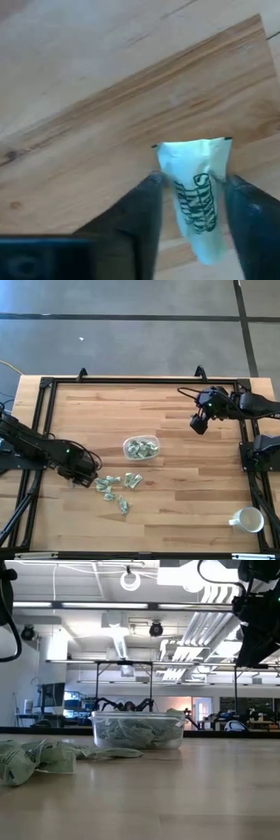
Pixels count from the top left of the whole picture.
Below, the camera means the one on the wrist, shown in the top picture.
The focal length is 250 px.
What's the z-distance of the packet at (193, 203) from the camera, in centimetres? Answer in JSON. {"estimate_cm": 9.4}
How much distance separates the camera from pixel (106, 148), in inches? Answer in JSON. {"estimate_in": 3.8}
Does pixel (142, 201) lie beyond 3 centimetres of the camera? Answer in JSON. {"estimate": true}
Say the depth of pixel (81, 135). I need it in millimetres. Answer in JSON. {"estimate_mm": 96}
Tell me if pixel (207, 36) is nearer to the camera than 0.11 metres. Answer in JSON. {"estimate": true}
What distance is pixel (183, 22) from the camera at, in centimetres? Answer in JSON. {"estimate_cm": 7.2}
